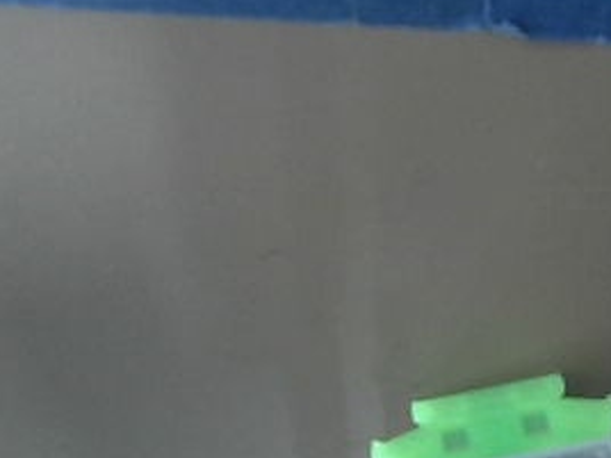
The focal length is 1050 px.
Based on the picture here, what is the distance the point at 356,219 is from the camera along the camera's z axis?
15.4cm

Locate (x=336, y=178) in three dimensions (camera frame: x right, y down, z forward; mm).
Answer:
(4, -7, 152)

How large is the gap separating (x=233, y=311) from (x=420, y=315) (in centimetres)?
2.8

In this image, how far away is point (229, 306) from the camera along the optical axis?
6.26 inches

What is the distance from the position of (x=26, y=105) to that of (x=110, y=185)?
0.050 feet

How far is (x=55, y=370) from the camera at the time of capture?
0.16 metres

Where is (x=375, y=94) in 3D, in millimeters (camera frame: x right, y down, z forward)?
(10, -19, 147)

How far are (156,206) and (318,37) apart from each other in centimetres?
3.3

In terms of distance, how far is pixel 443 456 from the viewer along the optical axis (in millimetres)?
150

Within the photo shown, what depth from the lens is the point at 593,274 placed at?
15.5 cm

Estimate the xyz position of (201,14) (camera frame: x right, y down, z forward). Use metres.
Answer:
(-0.014, -0.029, 0.144)

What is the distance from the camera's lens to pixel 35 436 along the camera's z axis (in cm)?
16.8

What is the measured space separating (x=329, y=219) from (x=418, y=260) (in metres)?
0.01

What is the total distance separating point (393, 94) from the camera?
147mm

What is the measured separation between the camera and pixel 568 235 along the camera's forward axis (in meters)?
0.15

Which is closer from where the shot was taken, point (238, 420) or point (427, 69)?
point (427, 69)

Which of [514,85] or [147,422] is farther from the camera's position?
[147,422]

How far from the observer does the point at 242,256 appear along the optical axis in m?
0.16

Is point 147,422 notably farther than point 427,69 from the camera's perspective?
Yes

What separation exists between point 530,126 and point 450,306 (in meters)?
0.03
